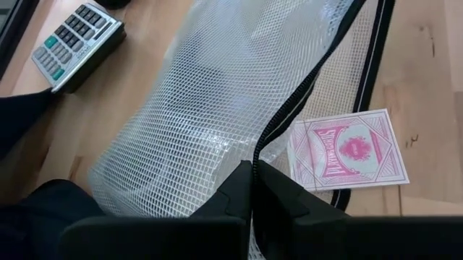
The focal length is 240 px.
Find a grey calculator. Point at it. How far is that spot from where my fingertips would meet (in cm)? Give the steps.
Where the fingertips would meet: pixel (254, 173), depth ≈ 11.0 cm
Grey calculator: pixel (89, 35), depth ≈ 31.4 cm
Forward = object depth − fingertip depth = 31.4 − 11.0 = 20.4 cm
Right of the fingertips ≈ -20.5 cm
Down from the fingertips ≈ -15.0 cm
Total distance = √(forward² + right² + down²) = √(20.4² + (-20.5)² + (-15.0)²) = 32.6 cm
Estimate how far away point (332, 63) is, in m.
0.248
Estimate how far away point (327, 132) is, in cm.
22.6
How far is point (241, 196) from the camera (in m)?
0.068
